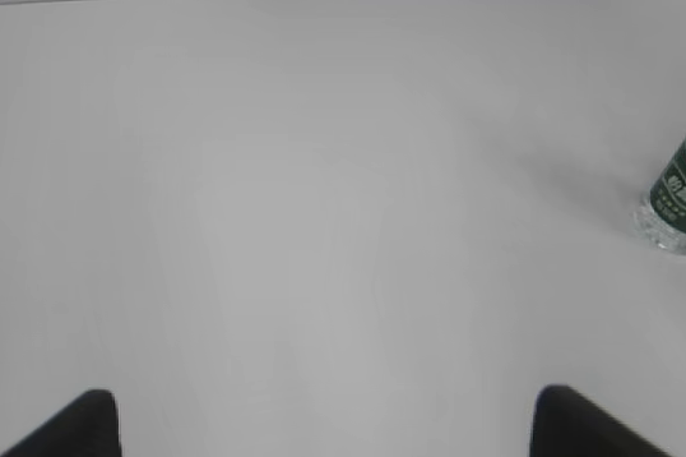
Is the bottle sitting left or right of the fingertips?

right

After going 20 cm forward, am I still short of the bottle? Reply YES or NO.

YES

